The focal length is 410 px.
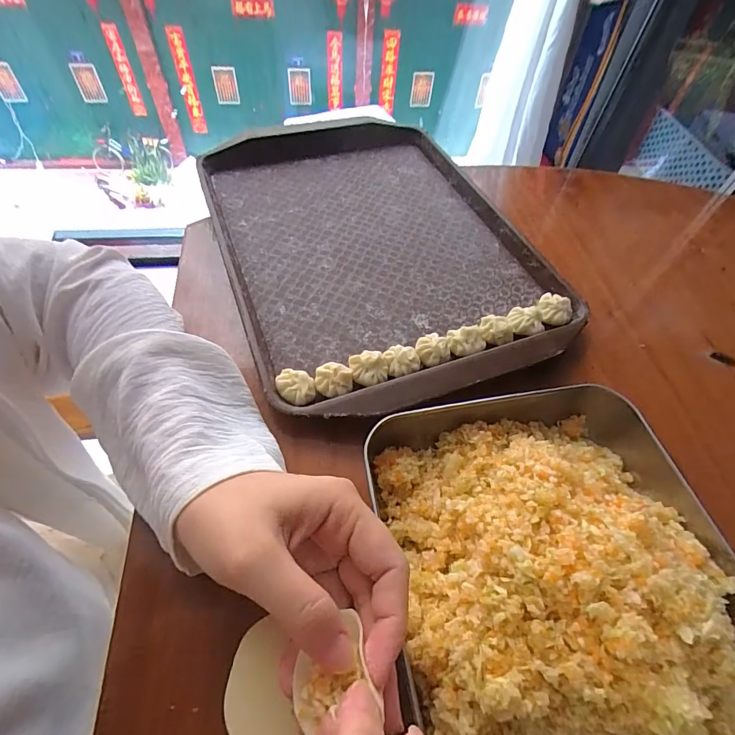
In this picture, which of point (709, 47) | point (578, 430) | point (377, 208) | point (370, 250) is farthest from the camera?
point (709, 47)

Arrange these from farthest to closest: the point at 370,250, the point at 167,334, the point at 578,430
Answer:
the point at 370,250, the point at 578,430, the point at 167,334

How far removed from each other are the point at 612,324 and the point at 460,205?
0.22 metres

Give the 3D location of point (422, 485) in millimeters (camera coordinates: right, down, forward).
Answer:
(37, 79, 272)

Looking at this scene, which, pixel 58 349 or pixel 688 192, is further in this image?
pixel 688 192

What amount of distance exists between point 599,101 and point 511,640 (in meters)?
1.35

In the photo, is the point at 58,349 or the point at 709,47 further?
the point at 709,47

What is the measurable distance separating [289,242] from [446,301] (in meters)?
0.18

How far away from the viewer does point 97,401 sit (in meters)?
0.26

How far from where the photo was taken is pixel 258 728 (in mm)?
190

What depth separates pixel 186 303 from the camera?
0.37 metres

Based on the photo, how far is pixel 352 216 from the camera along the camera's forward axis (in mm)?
467

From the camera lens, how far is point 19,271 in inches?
10.94

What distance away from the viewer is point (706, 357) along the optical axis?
0.38 m

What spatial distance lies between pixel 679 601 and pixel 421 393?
178 millimetres

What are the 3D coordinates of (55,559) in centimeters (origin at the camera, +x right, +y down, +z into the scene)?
(-21.6, 13.3, 28.2)

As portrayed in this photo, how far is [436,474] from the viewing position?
27.4cm

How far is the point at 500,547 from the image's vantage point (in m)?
0.21

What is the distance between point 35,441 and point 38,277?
11.8 centimetres

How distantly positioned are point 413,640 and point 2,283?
0.33 m

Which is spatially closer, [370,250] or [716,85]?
[370,250]

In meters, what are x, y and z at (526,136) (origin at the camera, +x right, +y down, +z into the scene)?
(0.482, -0.704, 1.238)

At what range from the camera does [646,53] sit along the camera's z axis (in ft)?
3.35
